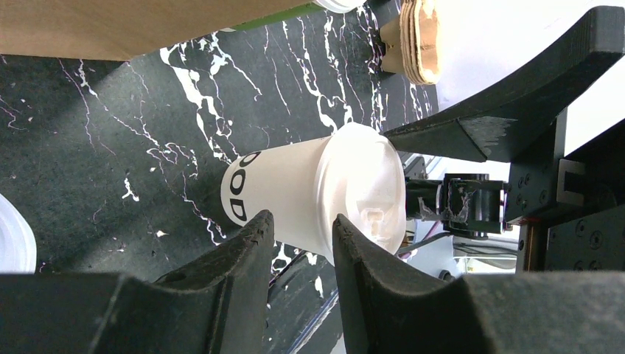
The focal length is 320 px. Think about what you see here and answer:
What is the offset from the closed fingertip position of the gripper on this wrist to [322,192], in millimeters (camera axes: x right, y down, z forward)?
(11, -11, 17)

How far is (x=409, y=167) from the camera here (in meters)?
0.526

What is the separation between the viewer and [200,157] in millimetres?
234

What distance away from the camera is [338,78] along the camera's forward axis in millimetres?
369

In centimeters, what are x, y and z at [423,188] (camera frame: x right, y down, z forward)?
(17.1, 1.2, 46.6)

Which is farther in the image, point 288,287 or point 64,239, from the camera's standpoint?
point 288,287

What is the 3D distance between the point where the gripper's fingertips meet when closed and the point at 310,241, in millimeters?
37

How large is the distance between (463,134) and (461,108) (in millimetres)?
17

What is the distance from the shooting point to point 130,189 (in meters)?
0.196

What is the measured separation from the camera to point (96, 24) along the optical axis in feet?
0.482

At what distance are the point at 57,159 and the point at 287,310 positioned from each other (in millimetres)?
233

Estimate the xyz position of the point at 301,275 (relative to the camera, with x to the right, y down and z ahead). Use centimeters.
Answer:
(-0.6, 9.9, 33.1)

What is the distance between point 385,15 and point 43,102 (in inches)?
17.00

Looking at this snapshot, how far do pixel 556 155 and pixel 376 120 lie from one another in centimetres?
30.9

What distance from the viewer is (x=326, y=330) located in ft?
1.175

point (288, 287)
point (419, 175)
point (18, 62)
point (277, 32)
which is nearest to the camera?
point (18, 62)

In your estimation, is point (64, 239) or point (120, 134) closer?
point (64, 239)

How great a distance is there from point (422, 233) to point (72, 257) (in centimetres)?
52.8

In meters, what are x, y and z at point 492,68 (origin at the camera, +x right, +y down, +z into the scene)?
(0.353, -0.212, 0.599)

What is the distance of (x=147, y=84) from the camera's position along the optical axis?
0.203 m

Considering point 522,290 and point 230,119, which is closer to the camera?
point 522,290

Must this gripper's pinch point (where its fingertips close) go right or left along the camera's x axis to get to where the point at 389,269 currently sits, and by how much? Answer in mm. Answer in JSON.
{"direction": "right", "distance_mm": 23}

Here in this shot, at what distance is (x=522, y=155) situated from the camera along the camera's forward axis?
0.178m

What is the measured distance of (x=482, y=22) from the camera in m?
0.577

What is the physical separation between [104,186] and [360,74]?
321mm

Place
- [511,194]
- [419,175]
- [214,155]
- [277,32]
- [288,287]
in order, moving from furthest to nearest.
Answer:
[419,175]
[288,287]
[277,32]
[214,155]
[511,194]

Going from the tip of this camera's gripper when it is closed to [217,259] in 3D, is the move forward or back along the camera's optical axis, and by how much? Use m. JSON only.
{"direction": "back", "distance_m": 0.061}
